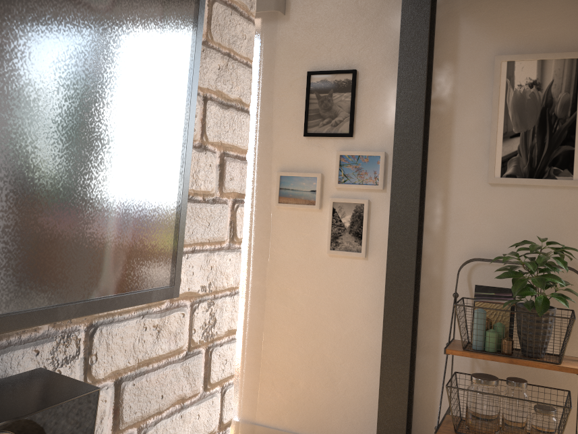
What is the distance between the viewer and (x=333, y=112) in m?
3.00

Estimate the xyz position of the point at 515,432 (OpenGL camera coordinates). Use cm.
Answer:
(86, -82, -231)

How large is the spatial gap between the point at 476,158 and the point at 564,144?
368 millimetres

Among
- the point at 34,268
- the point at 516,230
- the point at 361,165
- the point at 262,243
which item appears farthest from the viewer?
the point at 262,243

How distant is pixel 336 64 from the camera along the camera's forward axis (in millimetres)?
3006

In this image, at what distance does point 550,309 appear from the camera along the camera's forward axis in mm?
2315

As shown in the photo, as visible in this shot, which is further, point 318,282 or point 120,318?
point 318,282

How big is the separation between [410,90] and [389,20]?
1.48 ft

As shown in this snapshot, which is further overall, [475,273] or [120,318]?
[475,273]

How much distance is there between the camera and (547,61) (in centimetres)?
259

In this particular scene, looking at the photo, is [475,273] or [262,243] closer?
[475,273]

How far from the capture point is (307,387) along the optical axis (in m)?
3.06

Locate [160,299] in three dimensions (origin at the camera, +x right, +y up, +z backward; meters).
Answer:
(-0.14, -0.09, -0.64)

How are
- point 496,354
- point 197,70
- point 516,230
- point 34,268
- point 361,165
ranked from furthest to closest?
point 361,165 > point 516,230 > point 496,354 > point 197,70 > point 34,268

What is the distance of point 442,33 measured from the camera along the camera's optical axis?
279cm

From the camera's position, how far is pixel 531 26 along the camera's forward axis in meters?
2.64

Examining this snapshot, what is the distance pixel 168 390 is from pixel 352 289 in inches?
88.0

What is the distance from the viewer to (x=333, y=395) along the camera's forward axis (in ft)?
9.86

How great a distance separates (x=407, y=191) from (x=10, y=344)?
7.50 feet

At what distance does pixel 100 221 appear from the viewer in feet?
1.79

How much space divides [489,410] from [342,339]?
0.86 metres

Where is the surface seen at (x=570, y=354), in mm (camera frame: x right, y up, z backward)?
(1199, -583, -2575)

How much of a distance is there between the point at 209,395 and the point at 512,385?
178 centimetres
